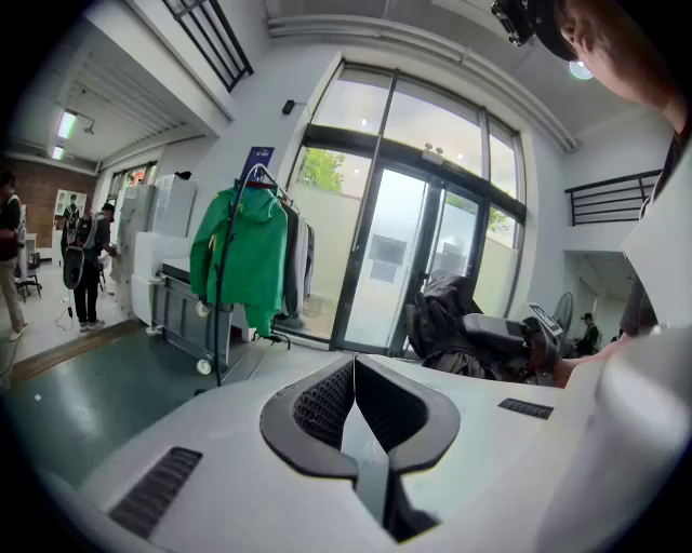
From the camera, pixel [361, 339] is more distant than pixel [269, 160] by 0.62 meters.
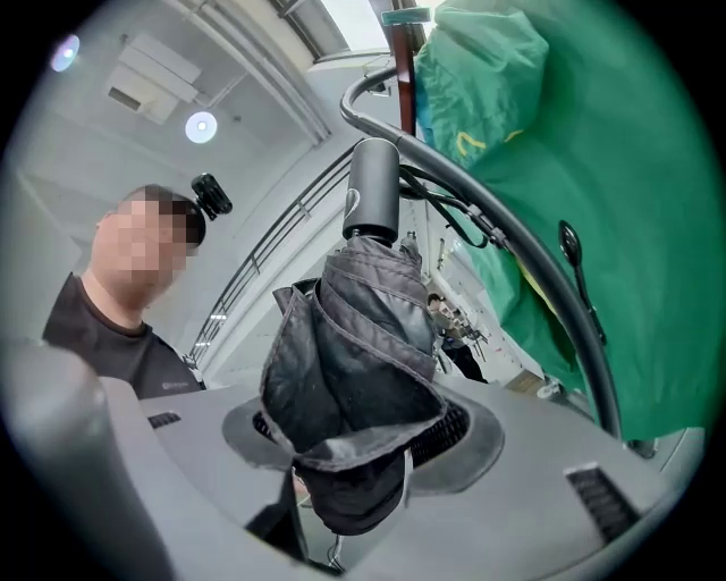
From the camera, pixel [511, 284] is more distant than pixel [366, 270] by 0.14 meters.
